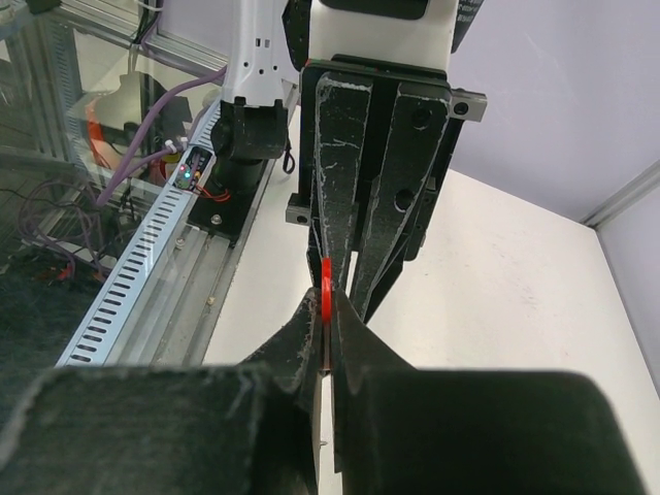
camera range to the spot at pixel x=188, y=221:
520 mm
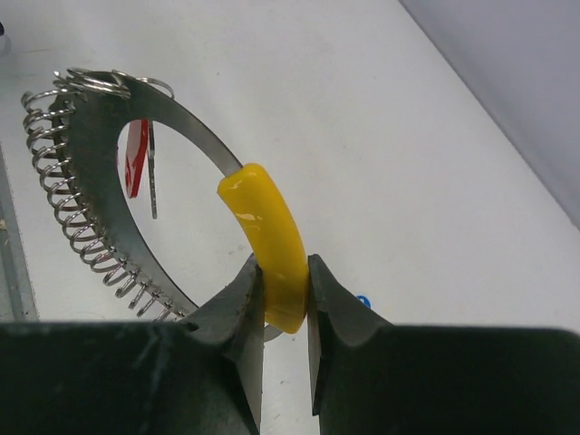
camera range to the spot at pixel x=116, y=179:
120 mm
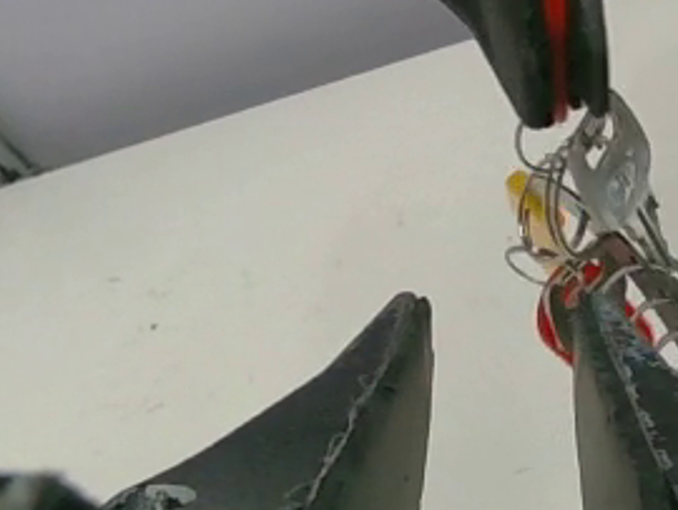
camera range to the spot at pixel x=249, y=403:
598 mm
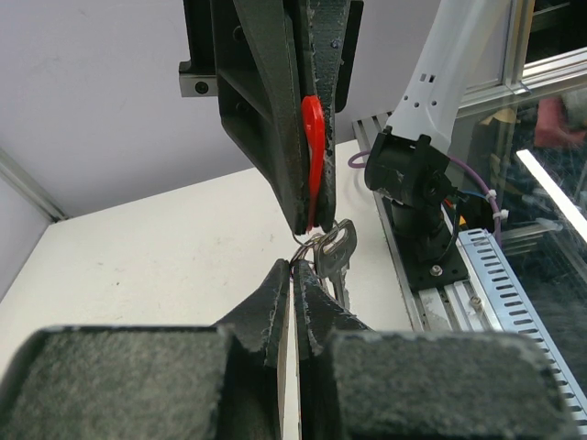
camera range to the spot at pixel x=100, y=169:
771 mm
